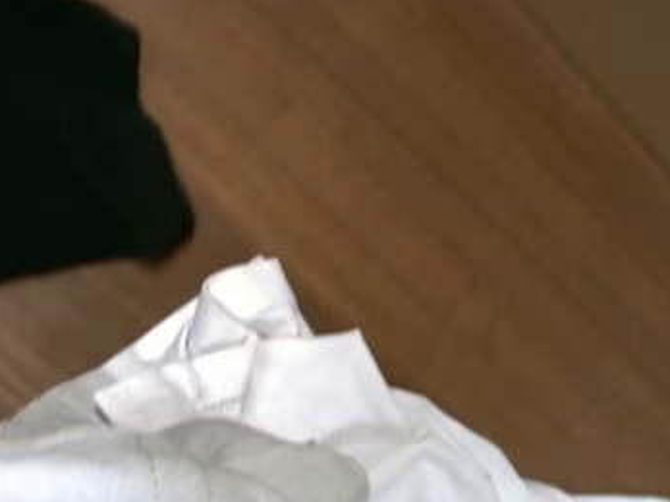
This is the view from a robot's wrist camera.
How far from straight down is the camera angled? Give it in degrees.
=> 39 deg.
